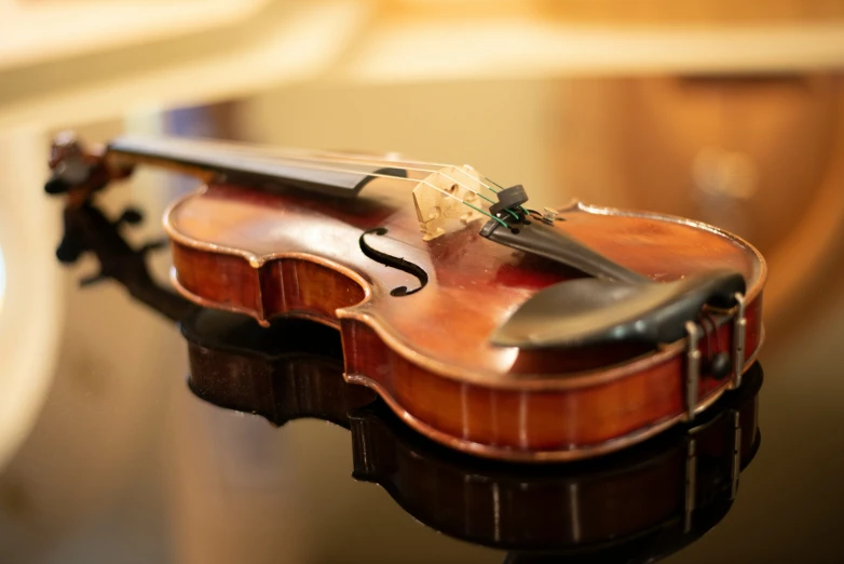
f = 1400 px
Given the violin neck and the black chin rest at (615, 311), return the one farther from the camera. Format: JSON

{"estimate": "violin neck"}

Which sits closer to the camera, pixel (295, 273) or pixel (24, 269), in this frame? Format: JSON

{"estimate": "pixel (295, 273)"}

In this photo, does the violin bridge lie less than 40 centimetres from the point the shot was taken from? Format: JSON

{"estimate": false}

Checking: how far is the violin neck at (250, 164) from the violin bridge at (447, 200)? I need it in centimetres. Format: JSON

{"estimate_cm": 18}

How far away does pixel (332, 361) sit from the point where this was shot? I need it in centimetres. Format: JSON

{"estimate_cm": 69}

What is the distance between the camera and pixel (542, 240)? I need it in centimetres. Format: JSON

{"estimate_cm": 65}

